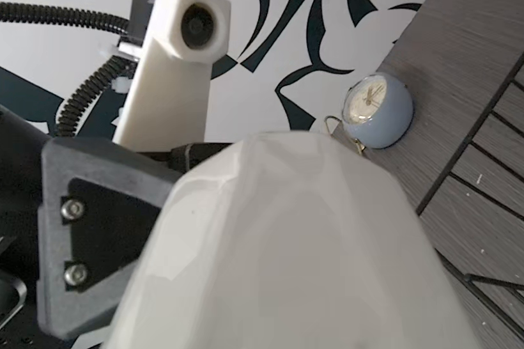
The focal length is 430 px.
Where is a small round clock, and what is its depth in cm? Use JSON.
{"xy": [377, 113], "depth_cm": 50.6}
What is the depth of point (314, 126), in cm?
71.9
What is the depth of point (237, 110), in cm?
66.2
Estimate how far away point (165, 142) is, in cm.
21.8
